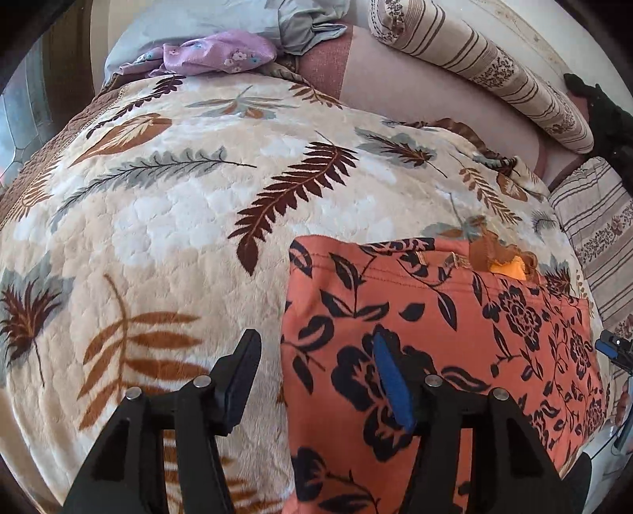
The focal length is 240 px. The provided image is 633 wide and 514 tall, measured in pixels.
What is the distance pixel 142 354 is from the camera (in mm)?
111

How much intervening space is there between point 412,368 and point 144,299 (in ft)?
0.518

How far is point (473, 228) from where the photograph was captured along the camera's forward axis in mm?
260

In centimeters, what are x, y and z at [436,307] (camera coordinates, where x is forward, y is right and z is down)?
(15.4, 8.4, 2.5)

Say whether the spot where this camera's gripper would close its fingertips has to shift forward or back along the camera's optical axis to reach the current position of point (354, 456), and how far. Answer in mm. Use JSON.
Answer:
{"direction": "back", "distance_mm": 41}

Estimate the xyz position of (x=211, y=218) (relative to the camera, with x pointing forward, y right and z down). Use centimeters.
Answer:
(17.9, -8.4, -4.3)

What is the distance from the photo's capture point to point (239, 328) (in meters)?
0.140

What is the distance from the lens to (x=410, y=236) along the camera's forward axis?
0.722 feet

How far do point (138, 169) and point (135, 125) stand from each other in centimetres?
13.6

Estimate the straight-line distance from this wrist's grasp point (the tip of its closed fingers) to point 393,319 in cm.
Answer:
4.8

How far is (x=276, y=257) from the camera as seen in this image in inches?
6.90

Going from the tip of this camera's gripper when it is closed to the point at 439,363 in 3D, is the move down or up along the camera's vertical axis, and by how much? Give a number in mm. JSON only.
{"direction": "down", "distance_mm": 22}

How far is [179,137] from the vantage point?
0.231 m

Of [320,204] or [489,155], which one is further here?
[489,155]

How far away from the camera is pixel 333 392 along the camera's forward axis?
0.344 ft

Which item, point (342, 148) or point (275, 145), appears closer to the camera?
point (275, 145)

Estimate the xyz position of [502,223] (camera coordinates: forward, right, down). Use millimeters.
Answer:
(295, 296, -77)

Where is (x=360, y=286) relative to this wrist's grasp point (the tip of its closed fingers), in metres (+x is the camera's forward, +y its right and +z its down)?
(0.013, 0.027, -0.026)

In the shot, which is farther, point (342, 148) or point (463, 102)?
point (463, 102)

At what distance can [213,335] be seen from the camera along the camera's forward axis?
13.3 centimetres

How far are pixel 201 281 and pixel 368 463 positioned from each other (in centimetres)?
14.6

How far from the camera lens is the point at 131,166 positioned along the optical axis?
193 millimetres

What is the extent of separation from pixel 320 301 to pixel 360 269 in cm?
3.8

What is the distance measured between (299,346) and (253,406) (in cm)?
4.7

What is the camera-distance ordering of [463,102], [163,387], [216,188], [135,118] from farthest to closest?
[463,102] > [135,118] > [216,188] > [163,387]

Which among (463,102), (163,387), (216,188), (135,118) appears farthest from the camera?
(463,102)

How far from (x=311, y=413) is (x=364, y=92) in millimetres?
545
